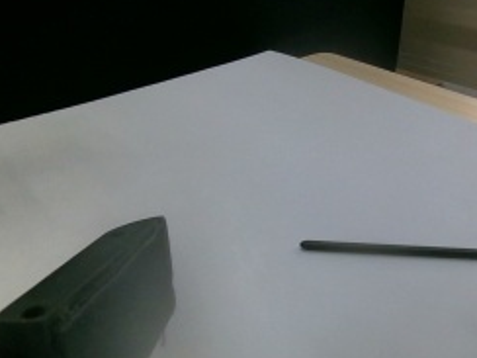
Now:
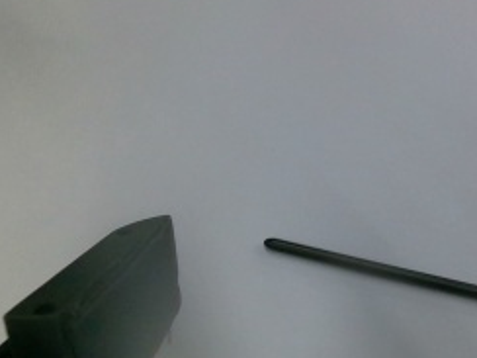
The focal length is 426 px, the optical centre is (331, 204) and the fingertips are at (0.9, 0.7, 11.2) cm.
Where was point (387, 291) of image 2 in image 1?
[395, 262]
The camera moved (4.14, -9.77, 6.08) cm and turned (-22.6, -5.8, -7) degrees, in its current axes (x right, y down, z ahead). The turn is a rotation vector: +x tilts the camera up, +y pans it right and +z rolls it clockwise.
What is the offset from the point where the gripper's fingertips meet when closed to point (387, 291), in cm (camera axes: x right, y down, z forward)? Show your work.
Same point in image 1: (395, 262)
Lens distortion: small
Corrected for the turn = (395, 262) rotated by (22.6, 5.8, 7) degrees = (445, 101)
Shift in y = 101 − 291 = -190 px
Pixels from centre = 101 − 204 = -103 px
Depth = (focal length × move down − pixels from centre × move ahead) / shift = (426 × (-9.77) − (-103) × 6.08) / (-190) = (-4162.02 − (-626.24)) / (-190) = -3535.78 / (-190) = 18.6 cm
Right of the camera = (x − centre x) × depth / focal length = (387 − 331) × 18.6 / 426 = 2.4 cm
Down from the camera = (y − centre y) × depth / focal length = (291 − 204) × 18.6 / 426 = 3.8 cm
From the fingertips = (right, down, depth) − fingertips = (2.4, 3.8, 18.6) − (0.9, 0.7, 11.2) = (1.5, 3.1, 7.4) cm
Between the fingers? no
